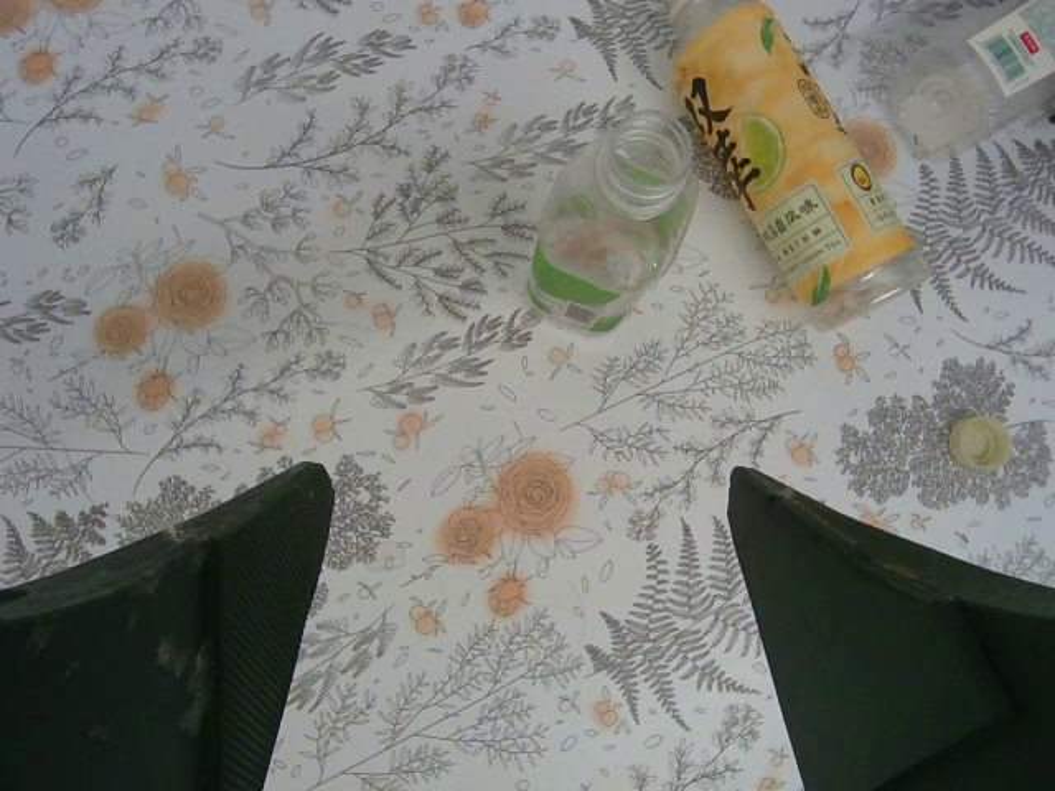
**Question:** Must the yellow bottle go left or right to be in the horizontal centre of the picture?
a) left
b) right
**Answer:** a)

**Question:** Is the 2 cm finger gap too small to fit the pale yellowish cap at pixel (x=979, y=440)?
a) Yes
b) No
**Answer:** a)

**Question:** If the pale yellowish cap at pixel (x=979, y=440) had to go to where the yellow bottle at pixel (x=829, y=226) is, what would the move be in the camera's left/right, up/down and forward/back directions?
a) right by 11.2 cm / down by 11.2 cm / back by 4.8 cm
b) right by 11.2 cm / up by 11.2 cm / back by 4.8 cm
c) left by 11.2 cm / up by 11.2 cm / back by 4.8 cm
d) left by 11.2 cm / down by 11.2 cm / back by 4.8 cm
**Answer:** c)

